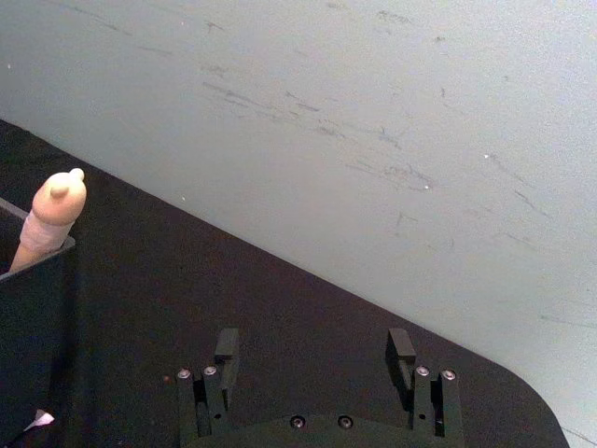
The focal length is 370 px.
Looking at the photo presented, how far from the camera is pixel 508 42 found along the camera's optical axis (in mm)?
324

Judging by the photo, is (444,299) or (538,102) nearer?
(538,102)

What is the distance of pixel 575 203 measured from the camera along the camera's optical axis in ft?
1.16

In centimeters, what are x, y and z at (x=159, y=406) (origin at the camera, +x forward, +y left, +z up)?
(25.6, 9.6, -12.8)

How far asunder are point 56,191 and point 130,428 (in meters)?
0.18

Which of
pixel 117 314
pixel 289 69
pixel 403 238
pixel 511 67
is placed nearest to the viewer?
pixel 117 314

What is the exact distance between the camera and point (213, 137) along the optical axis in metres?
0.43

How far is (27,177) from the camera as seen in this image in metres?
0.41

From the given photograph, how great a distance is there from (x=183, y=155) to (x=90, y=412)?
0.30 m

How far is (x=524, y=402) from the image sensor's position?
0.39 m

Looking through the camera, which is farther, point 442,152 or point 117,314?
point 442,152

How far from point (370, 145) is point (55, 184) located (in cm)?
30.9

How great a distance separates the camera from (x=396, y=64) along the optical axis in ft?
1.16

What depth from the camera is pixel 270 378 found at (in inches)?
11.93

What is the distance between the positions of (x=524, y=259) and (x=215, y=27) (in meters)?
0.41

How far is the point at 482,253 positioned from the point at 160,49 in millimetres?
423

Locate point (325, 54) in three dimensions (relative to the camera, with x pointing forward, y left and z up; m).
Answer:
(0.369, -0.029, 0.171)

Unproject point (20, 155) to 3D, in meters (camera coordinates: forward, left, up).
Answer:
(0.441, 0.335, 0.083)

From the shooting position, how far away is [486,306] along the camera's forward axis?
41.4 centimetres

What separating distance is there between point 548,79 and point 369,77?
0.16 metres

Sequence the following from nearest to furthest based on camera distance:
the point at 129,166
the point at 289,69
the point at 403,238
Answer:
the point at 289,69, the point at 403,238, the point at 129,166

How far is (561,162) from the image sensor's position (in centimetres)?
34.5

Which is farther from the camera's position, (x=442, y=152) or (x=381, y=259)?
(x=381, y=259)
